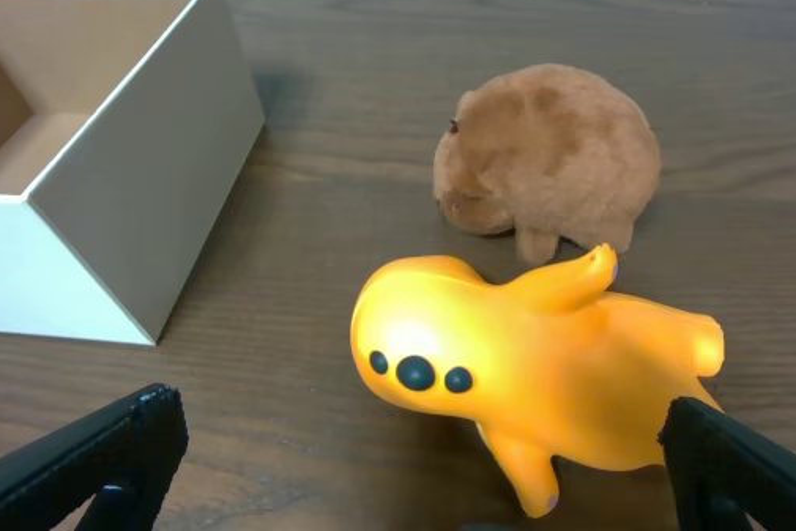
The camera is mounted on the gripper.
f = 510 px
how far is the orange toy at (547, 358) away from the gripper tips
3.5in
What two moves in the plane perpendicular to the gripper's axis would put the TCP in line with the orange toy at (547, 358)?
1.7in to the right, 1.4in down
